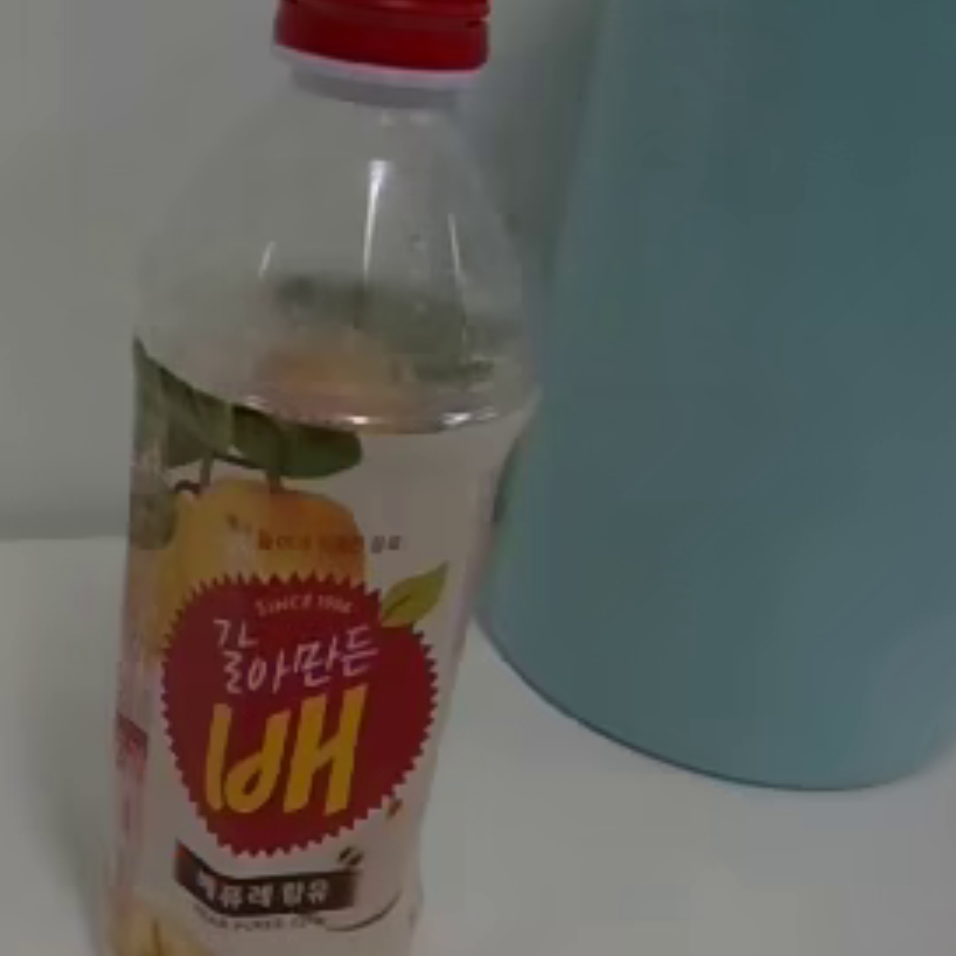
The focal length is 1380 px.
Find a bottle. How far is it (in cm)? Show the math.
Pixel: (309, 527)
Edge pixels: (131, 457), (498, 477)
Span in the image = sqrt((498 - 131)**2 + (477 - 457)**2) = 368 px
Real span ~ 6.1 cm
Distance from the camera = focal length * real span / span in the image = 1380 * 6.1 / 368 = 22.9 cm
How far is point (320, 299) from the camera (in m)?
0.20
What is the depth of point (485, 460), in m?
0.22
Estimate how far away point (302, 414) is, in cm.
20.6
